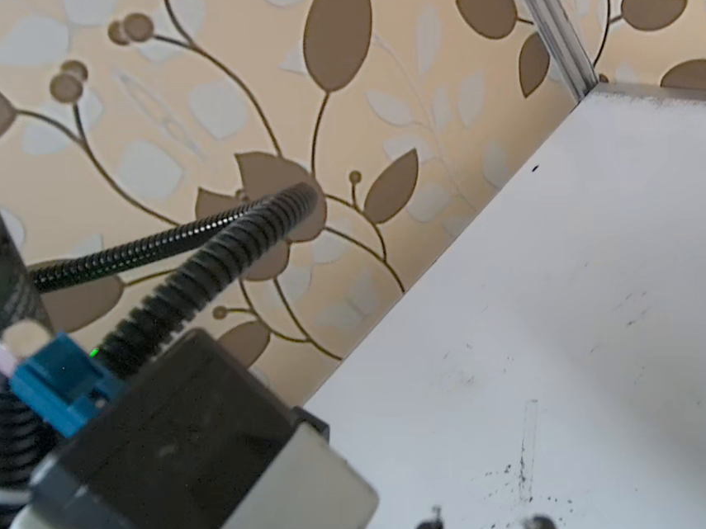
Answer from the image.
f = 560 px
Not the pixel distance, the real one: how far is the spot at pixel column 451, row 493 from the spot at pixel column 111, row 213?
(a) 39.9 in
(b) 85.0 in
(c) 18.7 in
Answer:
c
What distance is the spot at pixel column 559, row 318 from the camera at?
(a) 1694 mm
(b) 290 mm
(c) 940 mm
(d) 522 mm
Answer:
d
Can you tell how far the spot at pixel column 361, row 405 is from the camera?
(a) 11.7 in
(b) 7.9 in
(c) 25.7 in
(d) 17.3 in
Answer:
c
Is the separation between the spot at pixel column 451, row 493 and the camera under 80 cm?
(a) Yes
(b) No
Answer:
a
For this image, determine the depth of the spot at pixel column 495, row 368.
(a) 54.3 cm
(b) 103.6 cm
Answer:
a
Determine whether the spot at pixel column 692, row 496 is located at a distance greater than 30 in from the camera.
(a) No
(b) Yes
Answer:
a
